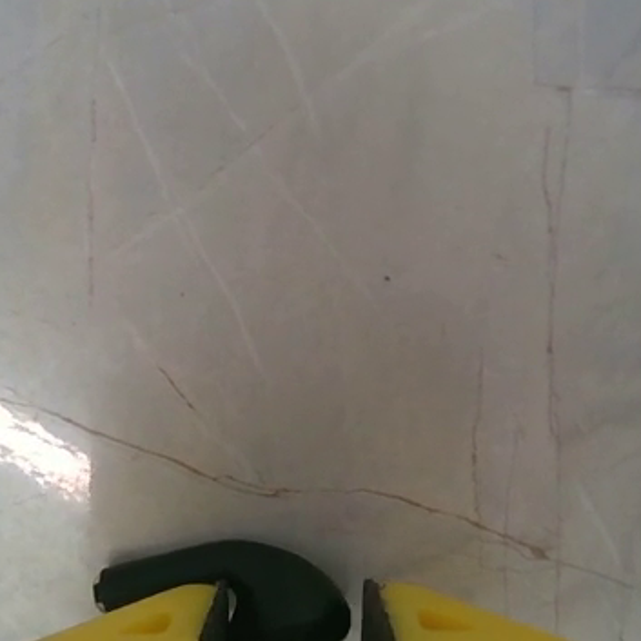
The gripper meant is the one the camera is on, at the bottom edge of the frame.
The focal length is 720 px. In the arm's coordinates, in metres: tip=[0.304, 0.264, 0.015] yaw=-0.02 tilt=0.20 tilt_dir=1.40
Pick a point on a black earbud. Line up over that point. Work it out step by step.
Black earbud: pixel (293, 614)
Going straight down, the gripper lands at: (293, 622)
Offset right in the picture ≈ 0.000 m
Offset up in the picture ≈ 0.003 m
Picture right, in the arm's axes = (cos(yaw), sin(yaw)) = (cos(-0.02), sin(-0.02)) = (1.000, -0.020)
Picture up, in the arm's axes = (-sin(yaw), cos(yaw)) = (0.020, 1.000)
Move = offset right * picture right + offset up * picture up = 0.000 * (1.000, -0.020) + 0.003 * (0.020, 1.000) = (0.000, 0.003) m
Goal = tip + move = (0.304, 0.264) + (0.000, 0.003) = (0.304, 0.267) m
Distance to move = sqrt(0.000^2 + 0.003^2) = 0.003 m
Lined up already (within 0.02 m)? 0.003 < 0.02, so yes
